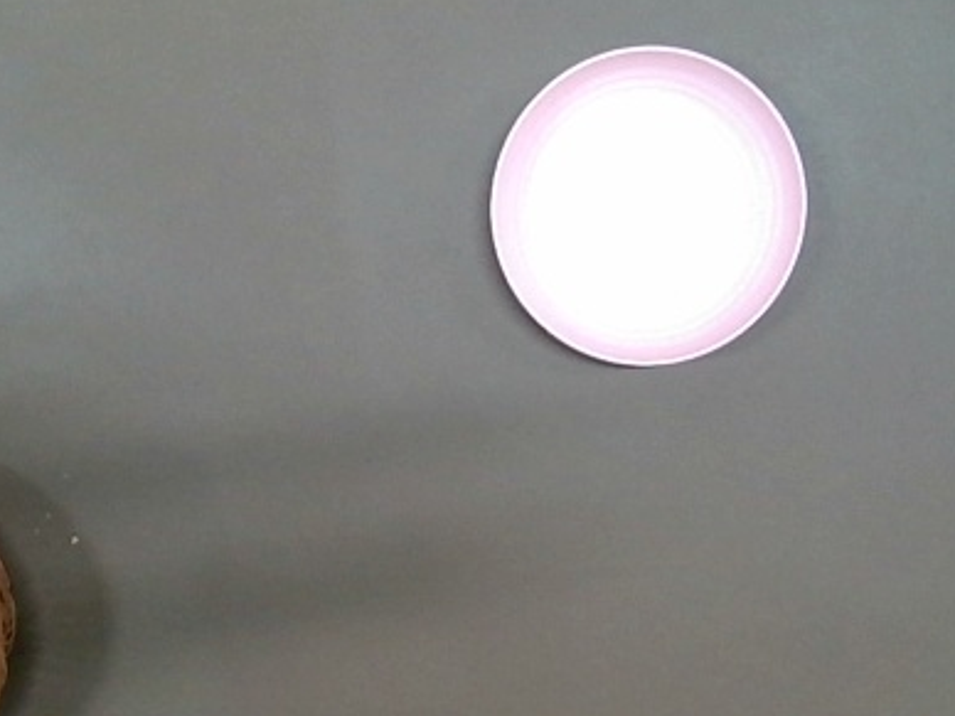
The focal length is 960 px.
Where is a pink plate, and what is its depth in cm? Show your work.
Pixel: (648, 188)
Opposite edges: (649, 47), (649, 365)
Apparent span = 365 - 47 = 318 px
Physical span ≈ 19.8 cm
Distance from the camera = focal length * physical span / apparent span = 960 * 19.8 / 318 = 59.8 cm
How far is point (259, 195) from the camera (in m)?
0.627
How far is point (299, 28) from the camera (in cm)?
61.1
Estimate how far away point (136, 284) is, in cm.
63.9
